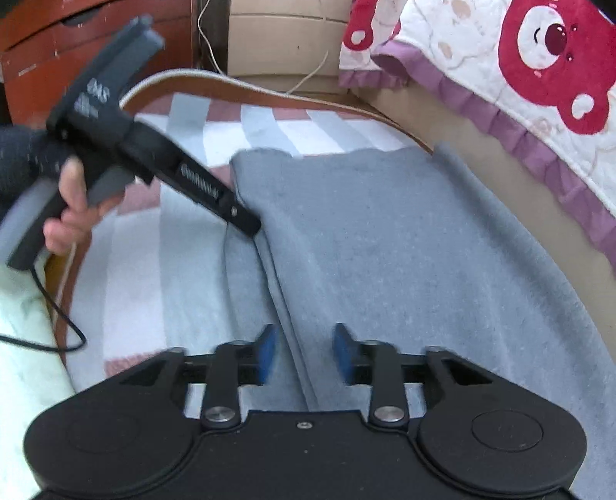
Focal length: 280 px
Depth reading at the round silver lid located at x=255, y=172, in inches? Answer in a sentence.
I can't find the round silver lid in this picture.
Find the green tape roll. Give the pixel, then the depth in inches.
This photo doesn't show any green tape roll.
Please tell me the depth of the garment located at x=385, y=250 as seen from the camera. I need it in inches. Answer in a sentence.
Measured from the camera, the garment located at x=385, y=250 is 10.0 in away.
